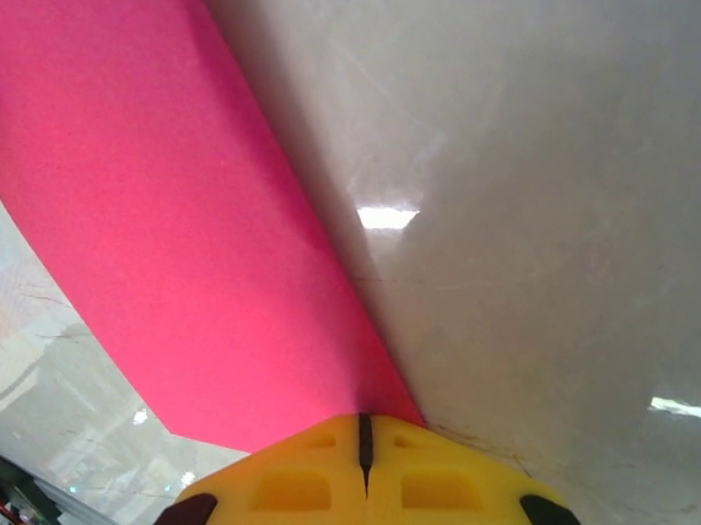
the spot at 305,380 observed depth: 9 centimetres.
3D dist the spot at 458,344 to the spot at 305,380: 3 centimetres.
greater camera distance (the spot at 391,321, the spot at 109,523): The spot at 109,523.
